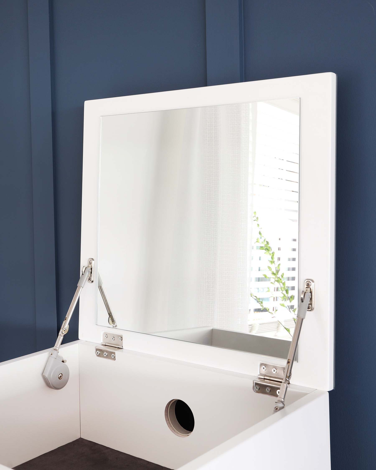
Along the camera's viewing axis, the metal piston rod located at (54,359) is 123.3 cm out.
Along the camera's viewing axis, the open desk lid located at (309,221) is 110.2 cm out.
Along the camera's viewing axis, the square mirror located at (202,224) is 121.2 cm out.
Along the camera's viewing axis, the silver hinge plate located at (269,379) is 111.8 cm out.
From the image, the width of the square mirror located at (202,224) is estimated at 37.3 cm.
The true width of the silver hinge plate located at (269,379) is 4.5 cm.
